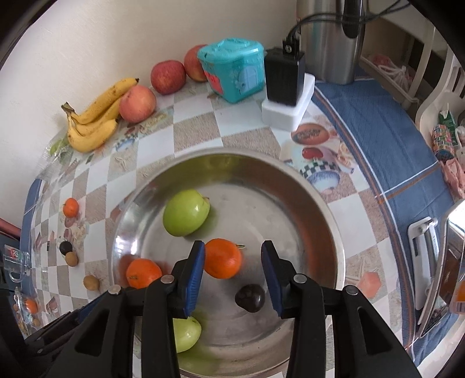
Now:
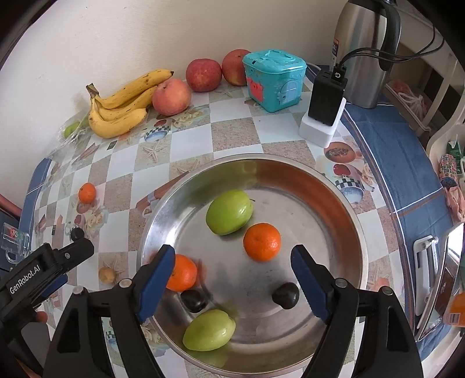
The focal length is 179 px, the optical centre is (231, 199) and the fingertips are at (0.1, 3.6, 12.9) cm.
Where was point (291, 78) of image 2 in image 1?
[247, 64]
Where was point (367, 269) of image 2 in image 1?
[344, 263]
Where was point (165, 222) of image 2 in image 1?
[130, 228]
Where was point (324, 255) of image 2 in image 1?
[293, 250]
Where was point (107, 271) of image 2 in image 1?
[88, 280]
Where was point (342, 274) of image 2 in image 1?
[314, 270]
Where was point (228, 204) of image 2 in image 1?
[181, 204]
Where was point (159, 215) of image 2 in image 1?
[125, 222]
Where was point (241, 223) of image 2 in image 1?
[198, 223]
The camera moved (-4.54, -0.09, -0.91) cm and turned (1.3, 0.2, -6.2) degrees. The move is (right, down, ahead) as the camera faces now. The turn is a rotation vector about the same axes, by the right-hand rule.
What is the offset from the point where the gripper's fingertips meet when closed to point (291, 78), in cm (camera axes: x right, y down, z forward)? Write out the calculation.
In image 1: (247, 64)
Lens distortion: too large to triangulate
Estimated depth ≈ 19.9 cm
Right of the camera ≈ 8.5 cm
Down from the camera ≈ -17.1 cm
Offset = (right, down, depth) - fingertips = (8.5, -17.1, 19.9) - (0.1, 3.6, 12.9) = (8.4, -20.7, 7.0) cm
Is that point where the fingertips would close? no
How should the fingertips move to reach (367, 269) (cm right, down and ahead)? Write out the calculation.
In image 1: (344, 263)
Lens distortion: too large to triangulate
Estimated depth ≈ 12.2 cm
Right of the camera ≈ 12.7 cm
Down from the camera ≈ 6.5 cm
Offset = (right, down, depth) - fingertips = (12.7, 6.5, 12.2) - (0.1, 3.6, 12.9) = (12.6, 2.9, -0.7) cm
Is that point where the fingertips would close? no
